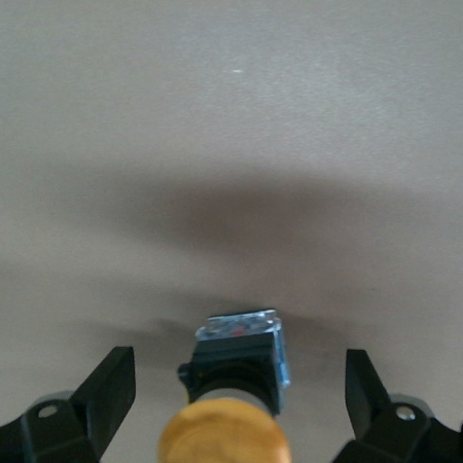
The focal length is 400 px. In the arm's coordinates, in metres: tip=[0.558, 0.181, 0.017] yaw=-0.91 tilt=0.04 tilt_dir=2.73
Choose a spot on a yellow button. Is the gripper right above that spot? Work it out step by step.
Yellow button: pixel (232, 405)
Going straight down, the gripper lands at: (248, 338)
Error right in the image ~ 0.001 m
Error up in the image ~ 0.013 m, ignoring height (the point only appears below the landing spot because of the viewpoint)
Image right, in the arm's axes = (cos(yaw), sin(yaw)) = (cos(-0.91), sin(-0.91)) = (0.614, -0.790)
Image up, in the arm's axes = (-sin(yaw), cos(yaw)) = (0.790, 0.614)
Move = error right * image right + error up * image up = 0.001 * (0.614, -0.790) + 0.013 * (0.790, 0.614) = (0.011, 0.007) m
New position = tip + move = (0.558, 0.181) + (0.011, 0.007) = (0.569, 0.188) m
Length of the move = sqrt(0.011**2 + 0.007**2) = 0.013 m
Lined up (within 0.02 m)? 0.013 < 0.02, so yes
